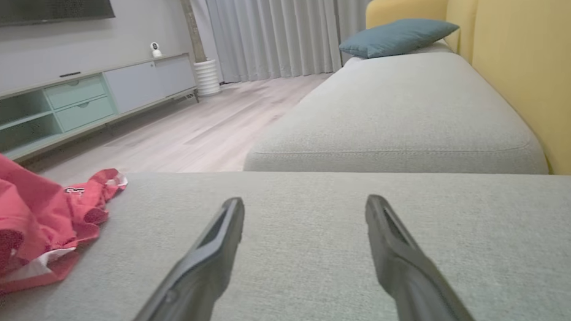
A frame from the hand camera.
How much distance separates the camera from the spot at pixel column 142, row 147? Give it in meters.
Approximately 2.073 m
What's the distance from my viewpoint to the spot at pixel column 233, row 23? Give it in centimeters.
Approximately 394.7 cm
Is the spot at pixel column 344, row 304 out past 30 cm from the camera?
No
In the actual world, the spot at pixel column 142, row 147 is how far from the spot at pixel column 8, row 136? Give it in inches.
Approximately 29.9 in
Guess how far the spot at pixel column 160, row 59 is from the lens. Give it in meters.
Approximately 2.789 m
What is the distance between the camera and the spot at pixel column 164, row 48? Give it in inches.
Approximately 129.7 in
